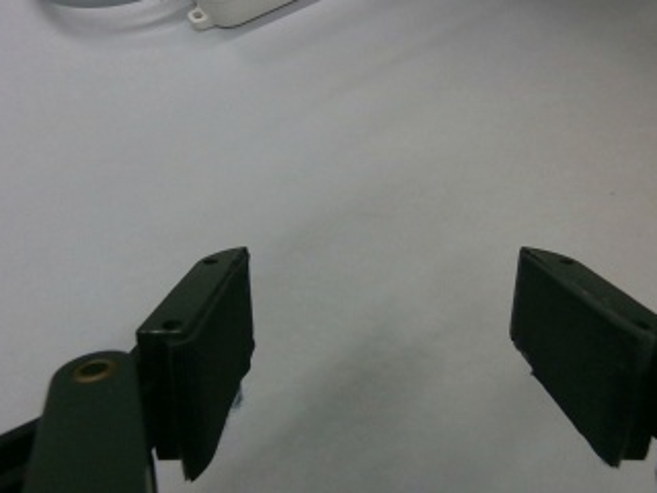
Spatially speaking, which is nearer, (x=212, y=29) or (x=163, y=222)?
(x=163, y=222)

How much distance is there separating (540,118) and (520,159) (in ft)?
0.082

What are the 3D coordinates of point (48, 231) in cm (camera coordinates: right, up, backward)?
(-11.0, 0.6, -17.9)

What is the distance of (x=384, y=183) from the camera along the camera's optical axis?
0.172m

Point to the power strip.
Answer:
(239, 9)

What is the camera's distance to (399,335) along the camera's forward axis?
141 millimetres

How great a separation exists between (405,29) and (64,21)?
192mm

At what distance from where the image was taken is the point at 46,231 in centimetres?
18.0

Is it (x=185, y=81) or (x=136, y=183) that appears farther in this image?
(x=185, y=81)

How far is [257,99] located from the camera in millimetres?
205

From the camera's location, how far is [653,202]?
0.155 meters

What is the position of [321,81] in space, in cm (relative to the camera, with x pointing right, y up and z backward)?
(-0.3, 7.7, -20.7)

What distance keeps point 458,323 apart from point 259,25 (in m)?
0.186

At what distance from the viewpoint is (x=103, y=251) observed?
171 millimetres

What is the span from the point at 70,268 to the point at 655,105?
24.1 cm

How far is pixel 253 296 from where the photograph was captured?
0.154 meters

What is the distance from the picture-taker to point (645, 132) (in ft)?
0.562

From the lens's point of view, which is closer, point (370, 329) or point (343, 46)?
point (370, 329)
